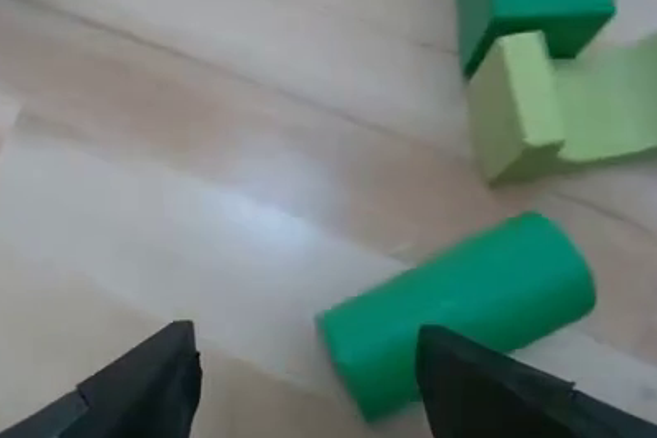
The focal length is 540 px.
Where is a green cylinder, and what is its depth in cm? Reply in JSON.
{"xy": [503, 288], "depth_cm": 12.1}
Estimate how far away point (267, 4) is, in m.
0.17
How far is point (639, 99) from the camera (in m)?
0.14
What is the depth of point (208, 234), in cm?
16.0
